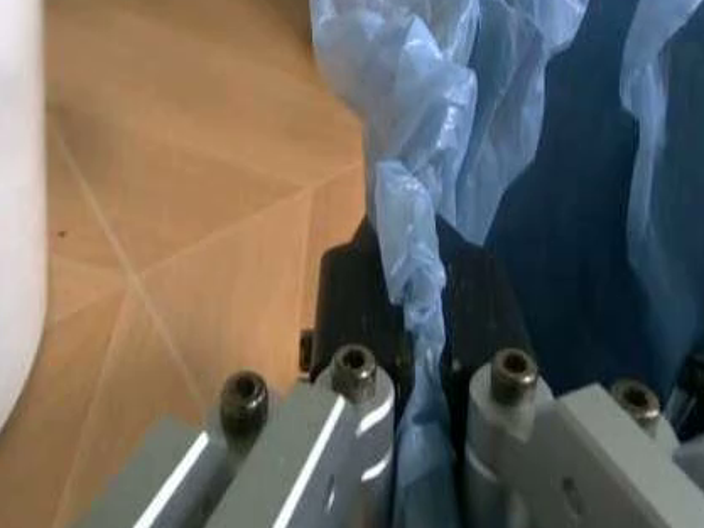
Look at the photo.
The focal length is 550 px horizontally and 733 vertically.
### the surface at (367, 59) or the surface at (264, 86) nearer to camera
the surface at (367, 59)

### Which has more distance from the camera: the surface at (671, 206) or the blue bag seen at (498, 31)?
the surface at (671, 206)

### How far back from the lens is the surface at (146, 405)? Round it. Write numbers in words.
forty-two centimetres

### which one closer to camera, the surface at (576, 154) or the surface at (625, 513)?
the surface at (625, 513)

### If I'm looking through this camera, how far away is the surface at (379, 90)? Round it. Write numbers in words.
twelve centimetres

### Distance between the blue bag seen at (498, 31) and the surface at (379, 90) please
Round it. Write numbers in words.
three centimetres

